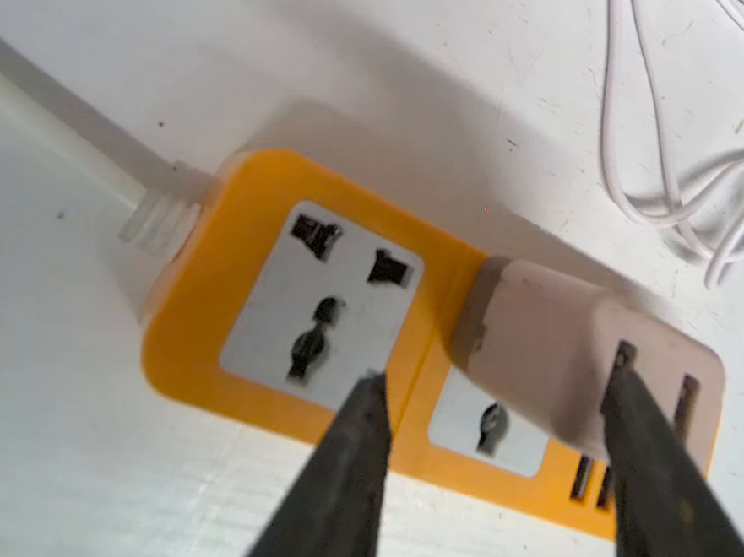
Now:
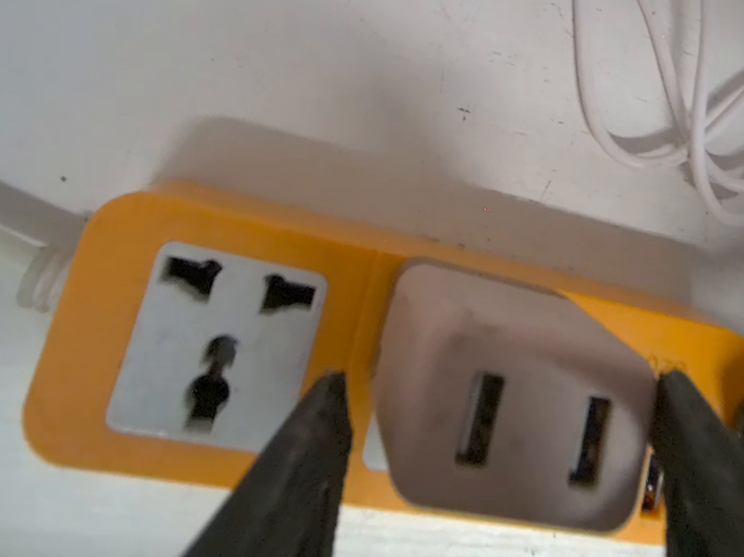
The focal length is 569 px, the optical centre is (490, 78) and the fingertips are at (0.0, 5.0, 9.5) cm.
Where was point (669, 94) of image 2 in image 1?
[664, 167]
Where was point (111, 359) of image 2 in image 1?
[235, 301]
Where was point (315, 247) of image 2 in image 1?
[420, 232]
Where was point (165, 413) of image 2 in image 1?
[272, 362]
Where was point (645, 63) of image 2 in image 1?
[649, 137]
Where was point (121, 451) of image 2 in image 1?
[228, 393]
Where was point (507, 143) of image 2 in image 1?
[539, 179]
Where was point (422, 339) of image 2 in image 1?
[551, 315]
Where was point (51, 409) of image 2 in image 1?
[172, 340]
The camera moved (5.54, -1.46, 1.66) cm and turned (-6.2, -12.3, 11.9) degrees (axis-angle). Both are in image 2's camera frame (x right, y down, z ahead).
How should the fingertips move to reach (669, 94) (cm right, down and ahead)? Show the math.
Same point in image 1: (664, 167)
Lens distortion: small
Without the rotation = (664, 167) rotated by (6.2, 12.3, -11.9) degrees = (817, 56)
Disparity in x = 817 - 669 = 148 px
Pixels from centre = 817 - 490 = 327 px
Depth = (focal length * move right - pixels from centre * move ahead) / disparity = (569 * 5.54 - 327 * 1.66) / 148 = (3152.26 - 542.82) / 148 = 2609.44 / 148 = 17.6 cm
Right of the camera = (x - centre x) * depth / focal length = (669 - 490) * 17.6 / 569 = 5.5 cm
Down from the camera = (y - centre y) * depth / focal length = (94 - 78) * 17.6 / 569 = 0.5 cm
From the fingertips = (right, down, depth) - fingertips = (5.5, 0.5, 17.6) - (0.0, 5.0, 9.5) = (5.5, -4.5, 8.1) cm
Between the fingers? no
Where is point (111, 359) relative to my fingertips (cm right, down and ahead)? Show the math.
Same point in image 1: (235, 301)
Lens distortion: small
Without the rotation = (235, 301) rotated by (6.2, 12.3, -11.9) degrees = (416, 253)
Disparity in x = 416 - 111 = 305 px
Pixels from centre = 416 - 490 = -74 px
Depth = (focal length * move right - pixels from centre * move ahead) / disparity = (569 * 5.54 - (-74) * 1.66) / 305 = (3152.26 - (-122.84)) / 305 = 3275.1 / 305 = 10.7 cm
Right of the camera ≈ -7.1 cm
Down from the camera ≈ 5.0 cm
From the fingertips = (right, down, depth) - fingertips = (-7.1, 5.0, 10.7) - (0.0, 5.0, 9.5) = (-7.1, 0.0, 1.2) cm
Between the fingers? no
